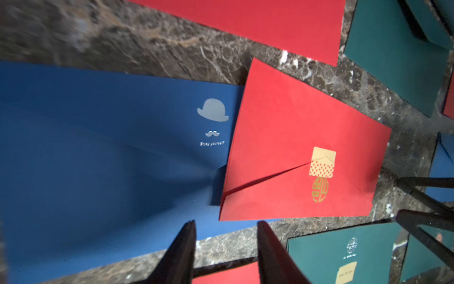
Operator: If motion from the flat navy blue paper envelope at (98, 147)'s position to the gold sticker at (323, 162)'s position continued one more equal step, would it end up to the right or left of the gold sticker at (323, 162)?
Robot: right
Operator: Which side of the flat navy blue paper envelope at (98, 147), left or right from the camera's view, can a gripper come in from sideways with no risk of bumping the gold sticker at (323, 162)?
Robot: left
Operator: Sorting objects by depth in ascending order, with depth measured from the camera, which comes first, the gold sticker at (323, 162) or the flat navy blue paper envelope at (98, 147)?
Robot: the flat navy blue paper envelope
